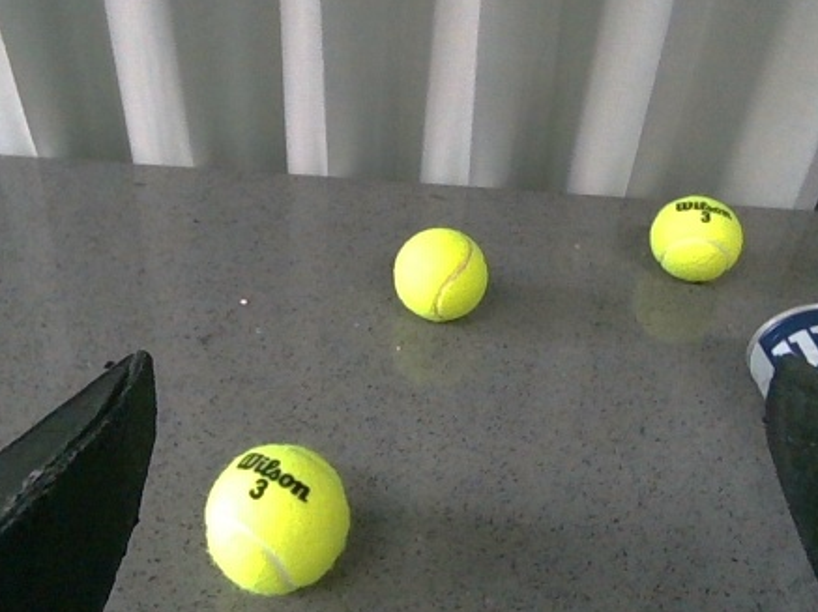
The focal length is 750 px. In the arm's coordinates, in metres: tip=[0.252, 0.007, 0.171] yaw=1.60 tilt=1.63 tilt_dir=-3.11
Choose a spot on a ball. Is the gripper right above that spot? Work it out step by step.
Ball: pixel (276, 521)
Going straight down, the gripper lands: below the image
Gap right in the image ≈ -0.053 m
Gap up in the image ≈ 0.154 m
Image right, in the arm's axes = (cos(yaw), sin(yaw)) = (cos(1.60), sin(1.60)) = (-0.029, 1.000)
Image up, in the arm's axes = (-sin(yaw), cos(yaw)) = (-1.000, -0.029)
Move = gap right · image right + gap up · image up = -0.053 · (-0.029, 1.000) + 0.154 · (-1.000, -0.029) = (-0.152, -0.057) m
Target = tip + move = (0.252, 0.007) + (-0.152, -0.057) = (0.100, -0.050) m
Distance to move = √((-0.152)² + (-0.057)²) = 0.162 m
Lined up (within 0.02 m)? 0.162 ≥ 0.02, so no
